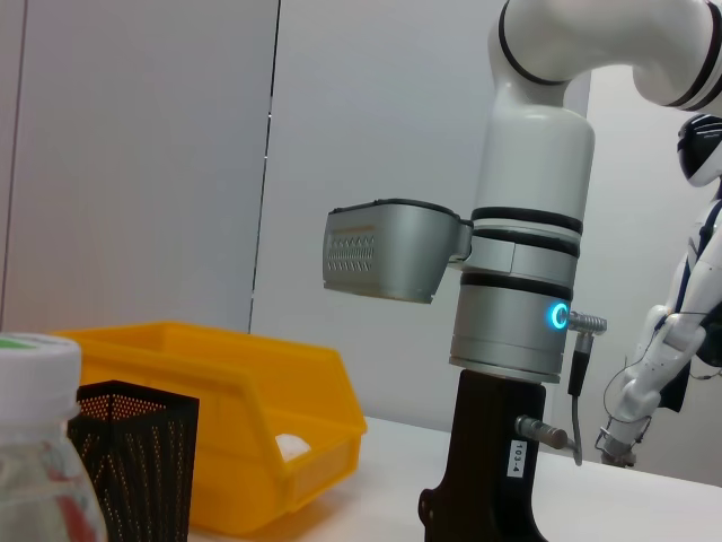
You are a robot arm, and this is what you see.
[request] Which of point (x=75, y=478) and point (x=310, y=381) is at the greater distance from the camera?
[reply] Point (x=310, y=381)
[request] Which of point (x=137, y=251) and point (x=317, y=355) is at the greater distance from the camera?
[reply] Point (x=137, y=251)
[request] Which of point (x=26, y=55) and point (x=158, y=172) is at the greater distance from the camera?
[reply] Point (x=158, y=172)
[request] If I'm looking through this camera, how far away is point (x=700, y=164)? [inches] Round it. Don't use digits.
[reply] Seventy-one inches
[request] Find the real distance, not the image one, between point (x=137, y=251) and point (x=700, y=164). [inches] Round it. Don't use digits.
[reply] Sixty-three inches
